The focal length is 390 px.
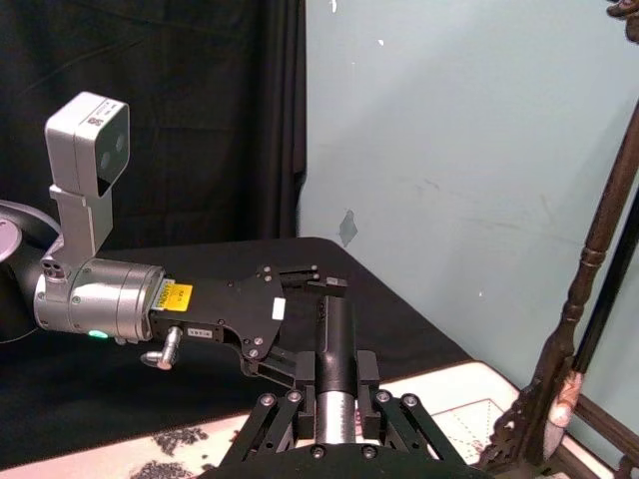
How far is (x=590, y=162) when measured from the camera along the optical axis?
0.350m

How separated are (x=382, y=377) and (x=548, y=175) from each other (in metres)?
0.271

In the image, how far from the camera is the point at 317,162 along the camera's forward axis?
898 millimetres

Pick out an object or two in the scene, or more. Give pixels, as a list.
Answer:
- water-based marker (334, 330)

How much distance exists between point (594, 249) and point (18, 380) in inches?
20.33

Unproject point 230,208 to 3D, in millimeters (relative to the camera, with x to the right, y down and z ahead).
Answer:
(-220, -80, 998)

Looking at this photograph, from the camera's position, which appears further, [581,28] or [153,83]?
[153,83]

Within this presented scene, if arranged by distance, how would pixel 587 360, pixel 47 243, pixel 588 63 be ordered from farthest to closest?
pixel 588 63 → pixel 47 243 → pixel 587 360

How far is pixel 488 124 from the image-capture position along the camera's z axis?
0.449m

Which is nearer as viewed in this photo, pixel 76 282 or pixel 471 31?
pixel 76 282

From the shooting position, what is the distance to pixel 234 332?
0.987 feet

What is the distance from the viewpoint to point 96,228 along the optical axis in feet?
0.818

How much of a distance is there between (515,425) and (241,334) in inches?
8.71

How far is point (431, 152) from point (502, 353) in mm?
273

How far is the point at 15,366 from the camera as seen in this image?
0.410 metres

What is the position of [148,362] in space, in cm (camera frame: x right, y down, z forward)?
(-12.4, 9.1, 28.8)

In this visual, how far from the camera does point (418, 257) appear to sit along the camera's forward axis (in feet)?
1.889

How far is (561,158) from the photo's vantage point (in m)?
0.373
